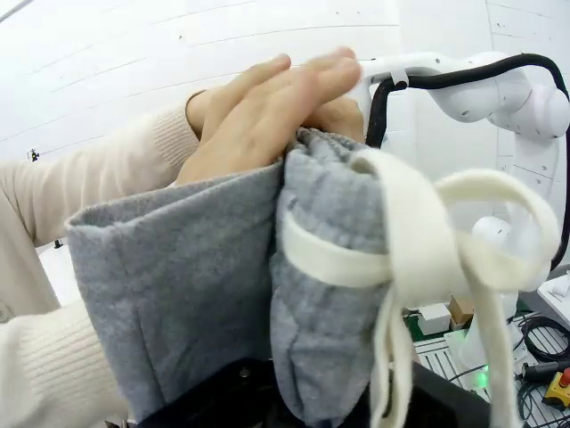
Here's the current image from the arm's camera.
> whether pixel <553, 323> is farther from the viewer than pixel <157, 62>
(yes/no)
No.
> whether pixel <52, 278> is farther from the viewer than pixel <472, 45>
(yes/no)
No.
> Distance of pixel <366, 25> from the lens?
Around 1.45 m.
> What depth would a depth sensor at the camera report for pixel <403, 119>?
Around 1.51 m.
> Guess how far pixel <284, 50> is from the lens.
Around 1.51 m.
